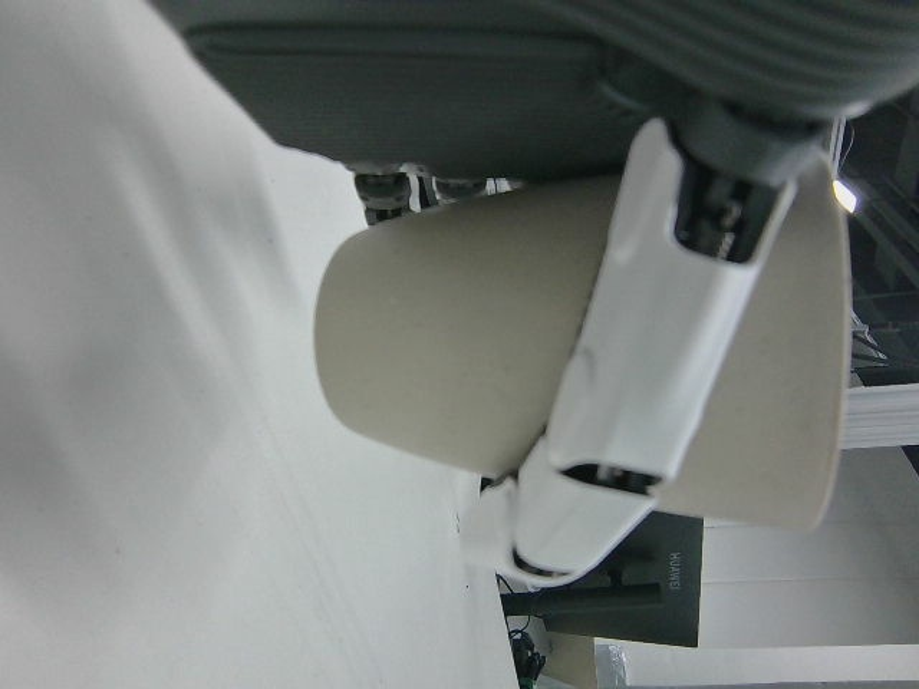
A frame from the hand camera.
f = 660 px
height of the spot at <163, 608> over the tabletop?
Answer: 0 mm.
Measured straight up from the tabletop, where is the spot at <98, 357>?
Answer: 0 mm.
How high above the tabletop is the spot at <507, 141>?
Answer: 125 mm.
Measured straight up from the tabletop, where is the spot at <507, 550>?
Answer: 119 mm.
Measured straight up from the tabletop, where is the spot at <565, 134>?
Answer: 133 mm.
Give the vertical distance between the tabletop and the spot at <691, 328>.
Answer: 145 mm.
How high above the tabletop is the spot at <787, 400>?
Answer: 161 mm.
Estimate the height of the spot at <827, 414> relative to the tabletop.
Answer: 166 mm.
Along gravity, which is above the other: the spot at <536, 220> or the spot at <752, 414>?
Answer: The spot at <752, 414>.
